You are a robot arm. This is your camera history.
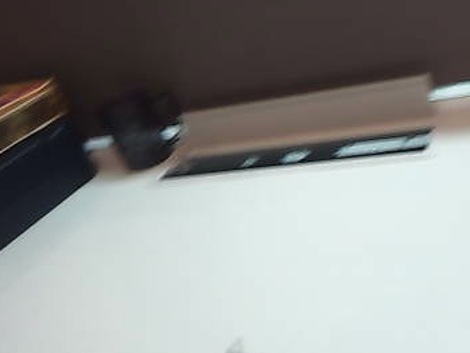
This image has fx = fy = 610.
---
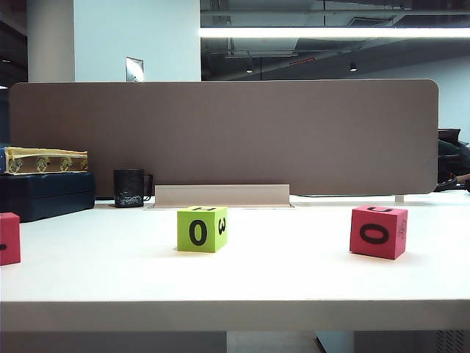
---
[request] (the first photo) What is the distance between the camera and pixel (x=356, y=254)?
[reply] 55.3 cm
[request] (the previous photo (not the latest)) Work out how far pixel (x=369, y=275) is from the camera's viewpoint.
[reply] 51.9 cm
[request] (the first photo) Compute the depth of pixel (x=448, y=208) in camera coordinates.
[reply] 56.1 cm
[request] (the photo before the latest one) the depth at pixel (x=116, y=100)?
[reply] 91.7 cm
